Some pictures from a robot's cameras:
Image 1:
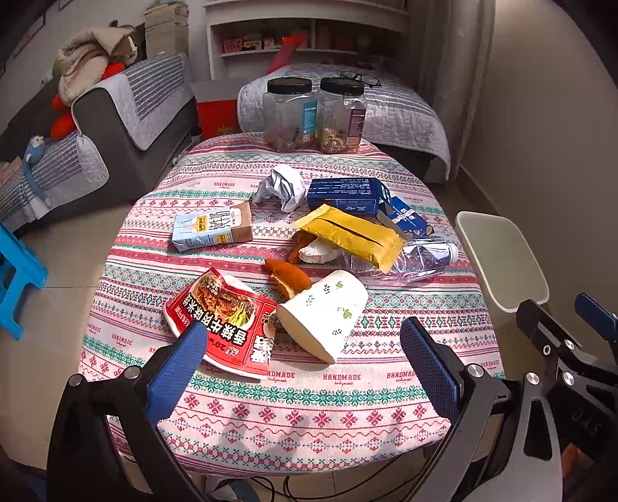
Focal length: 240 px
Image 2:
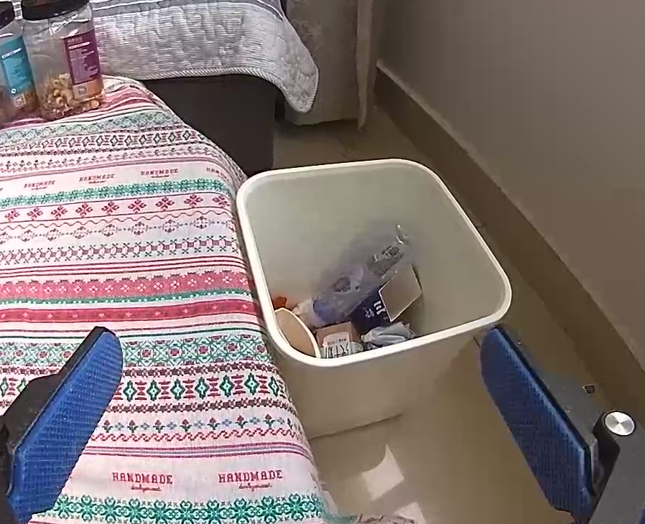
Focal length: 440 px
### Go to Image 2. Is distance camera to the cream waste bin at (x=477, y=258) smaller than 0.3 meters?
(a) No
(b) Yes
(a)

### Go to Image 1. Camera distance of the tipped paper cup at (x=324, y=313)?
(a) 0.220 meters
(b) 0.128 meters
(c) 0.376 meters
(a)

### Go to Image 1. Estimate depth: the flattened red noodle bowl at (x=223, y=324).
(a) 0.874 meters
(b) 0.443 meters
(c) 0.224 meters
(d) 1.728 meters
(c)

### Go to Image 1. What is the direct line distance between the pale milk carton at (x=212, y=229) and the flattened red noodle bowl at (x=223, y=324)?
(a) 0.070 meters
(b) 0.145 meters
(b)

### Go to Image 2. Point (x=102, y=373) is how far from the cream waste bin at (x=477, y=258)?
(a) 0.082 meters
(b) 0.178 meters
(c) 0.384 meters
(c)

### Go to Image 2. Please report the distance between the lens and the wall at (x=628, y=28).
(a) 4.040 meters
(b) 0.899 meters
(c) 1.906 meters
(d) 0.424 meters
(d)

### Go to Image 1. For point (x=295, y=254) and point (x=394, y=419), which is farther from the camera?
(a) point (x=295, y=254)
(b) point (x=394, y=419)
(a)

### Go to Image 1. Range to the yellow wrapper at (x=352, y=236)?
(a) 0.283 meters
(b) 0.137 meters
(a)

